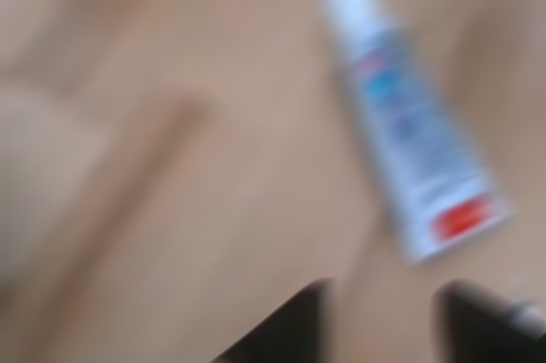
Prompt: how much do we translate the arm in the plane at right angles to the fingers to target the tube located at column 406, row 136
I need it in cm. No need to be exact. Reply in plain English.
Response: It needs 1 centimetre right and 3 centimetres up.

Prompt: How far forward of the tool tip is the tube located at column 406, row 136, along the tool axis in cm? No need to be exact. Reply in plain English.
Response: That'd be 7 centimetres.

